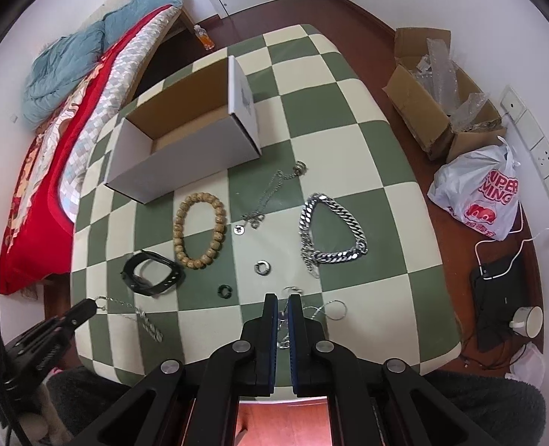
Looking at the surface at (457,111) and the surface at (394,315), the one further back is the surface at (457,111).
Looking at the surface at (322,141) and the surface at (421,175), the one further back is the surface at (421,175).
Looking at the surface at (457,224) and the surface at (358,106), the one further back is the surface at (457,224).
